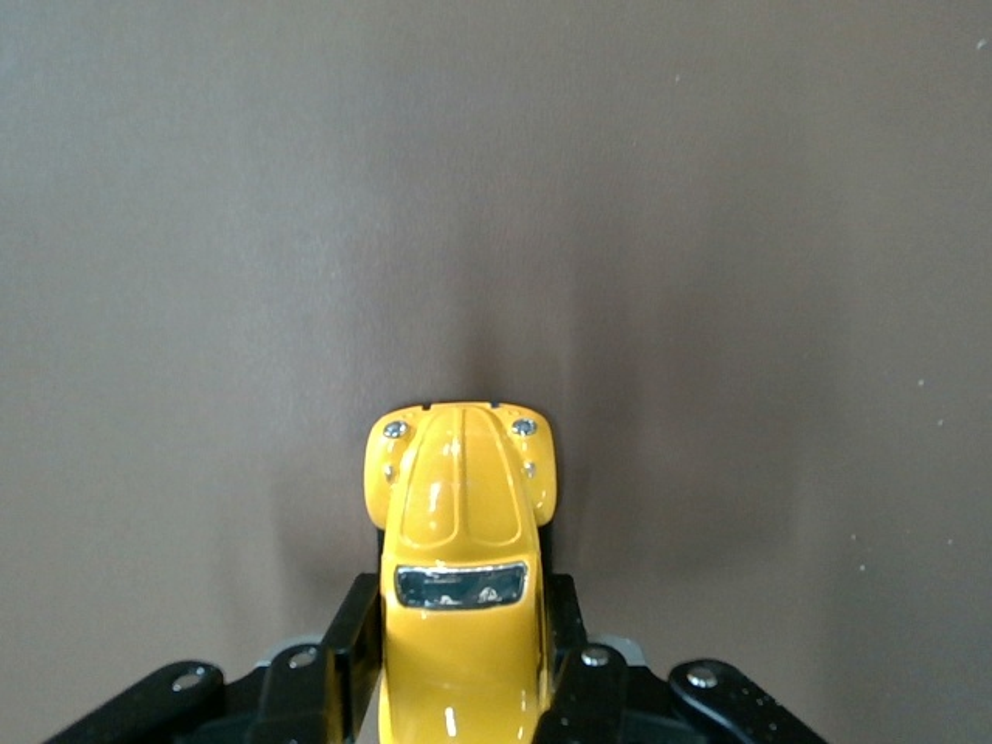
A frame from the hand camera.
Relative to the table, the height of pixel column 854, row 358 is 0.0 centimetres.
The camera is 16.1 centimetres above the table.
